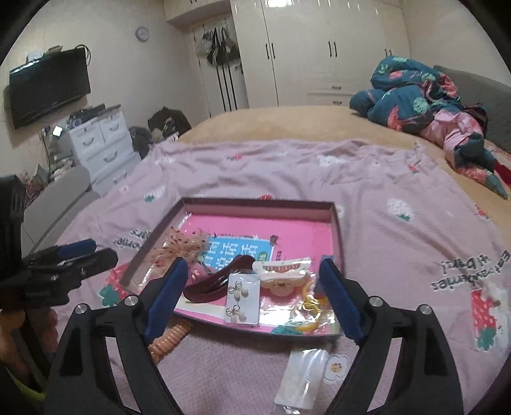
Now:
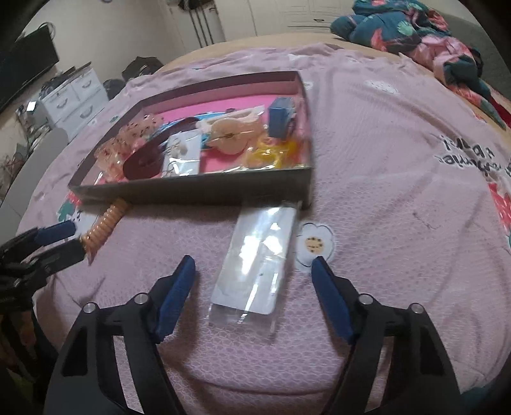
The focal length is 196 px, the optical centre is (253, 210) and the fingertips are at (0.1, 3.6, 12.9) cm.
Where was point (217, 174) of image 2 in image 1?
[277, 333]
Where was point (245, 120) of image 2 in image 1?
[295, 275]
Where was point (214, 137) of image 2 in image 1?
[269, 283]
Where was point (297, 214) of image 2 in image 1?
[328, 353]
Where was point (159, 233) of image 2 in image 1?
[228, 356]
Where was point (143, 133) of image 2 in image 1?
[195, 251]
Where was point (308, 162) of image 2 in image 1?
[339, 322]
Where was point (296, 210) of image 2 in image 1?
[328, 351]
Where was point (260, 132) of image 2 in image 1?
[305, 281]
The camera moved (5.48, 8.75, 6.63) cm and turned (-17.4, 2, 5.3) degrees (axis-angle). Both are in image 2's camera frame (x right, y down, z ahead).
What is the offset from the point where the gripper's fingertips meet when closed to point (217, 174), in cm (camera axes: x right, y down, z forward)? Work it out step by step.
Same point in image 1: (277, 333)
Lens distortion: too large to triangulate
Depth: about 12.4 cm
Right of the camera = (x - centre x) * depth / focal length = (217 - 253) * 12.4 / 196 = -2.3 cm
Down from the camera = (y - centre y) * depth / focal length = (174 - 210) * 12.4 / 196 = -2.3 cm
From the fingertips = (right, down, depth) - fingertips = (-2.3, -2.3, 12.4) - (0.1, 3.6, 12.9) = (-2.4, -5.9, -0.5) cm
Between the fingers? no
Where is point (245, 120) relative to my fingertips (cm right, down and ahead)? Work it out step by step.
Same point in image 1: (295, 275)
Lens distortion: too large to triangulate
Depth: about 17.2 cm
Right of the camera: about -0.8 cm
Down from the camera: about -8.4 cm
From the fingertips = (right, down, depth) - fingertips = (-0.8, -8.4, 17.2) - (0.1, 3.6, 12.9) = (-0.9, -12.0, 4.3) cm
Between the fingers? no
